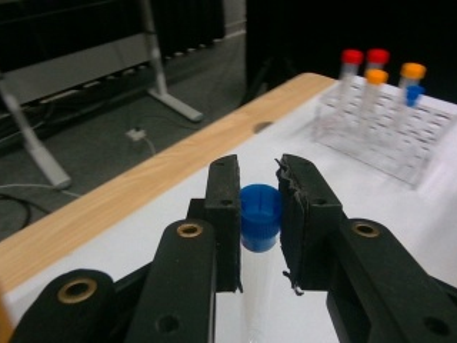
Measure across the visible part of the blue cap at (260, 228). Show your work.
Real size ≈ 2.1 cm
Edges: (260, 185), (260, 252)
Size in pixels = 252 - 185 = 67 px
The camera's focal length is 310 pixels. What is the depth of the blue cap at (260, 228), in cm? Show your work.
Distance = focal length · real size / size in pixels = 310 · 2.1 / 67 = 9.7 cm
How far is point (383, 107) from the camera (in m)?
0.40
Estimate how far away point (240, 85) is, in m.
2.00
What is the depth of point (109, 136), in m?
1.61
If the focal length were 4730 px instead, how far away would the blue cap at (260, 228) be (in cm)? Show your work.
Distance = focal length · real size / size in pixels = 4730 · 2.1 / 67 = 148.3 cm
